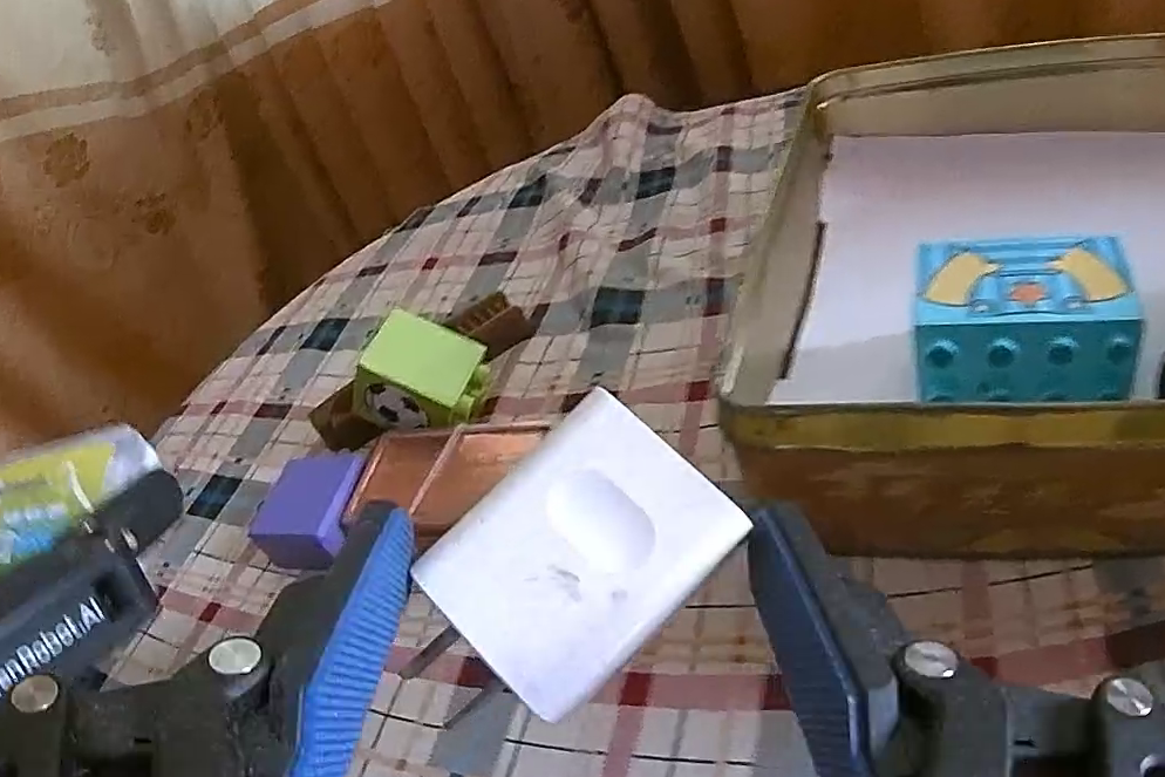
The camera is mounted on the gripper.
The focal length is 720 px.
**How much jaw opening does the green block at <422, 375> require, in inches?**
1.7 in

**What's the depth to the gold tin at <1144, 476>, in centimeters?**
11.2 cm

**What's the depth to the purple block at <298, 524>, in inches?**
8.9 in

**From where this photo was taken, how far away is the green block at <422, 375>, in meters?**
0.246 m

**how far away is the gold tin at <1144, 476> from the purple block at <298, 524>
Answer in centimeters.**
24.4 cm

